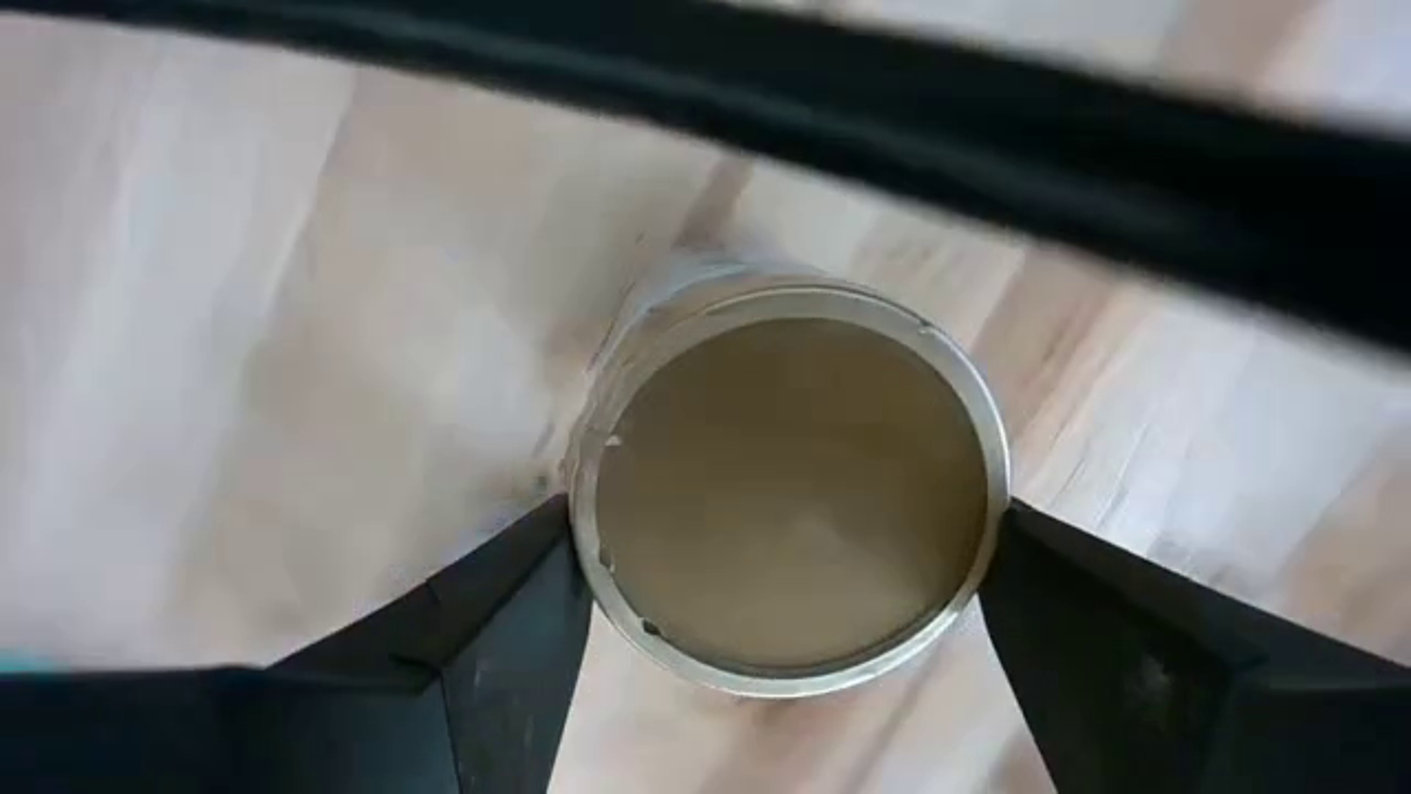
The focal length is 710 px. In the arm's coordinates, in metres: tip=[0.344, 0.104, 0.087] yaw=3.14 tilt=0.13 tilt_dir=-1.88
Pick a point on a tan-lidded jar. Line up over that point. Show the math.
Tan-lidded jar: pixel (788, 501)
Spot straight below the gripper: (786, 523)
Error right in the picture ≈ -0.002 m
Error up in the picture ≈ 0.008 m
Picture right, in the arm's axes = (cos(yaw), sin(yaw)) = (cos(3.14), sin(3.14)) = (-1.000, 0.002)
Picture up, in the arm's axes = (-sin(yaw), cos(yaw)) = (-0.002, -1.000)
Move = error right × picture right + error up × picture up = -0.002 × (-1.000, 0.002) + 0.008 × (-0.002, -1.000) = (0.002, -0.008) m
Target = tip + move = (0.344, 0.104) + (0.002, -0.008) = (0.346, 0.096) m
Length of the move = √(0.002² + (-0.008)²) = 0.008 m
Lined up already (within 0.02 m)? 0.008 < 0.02, so yes
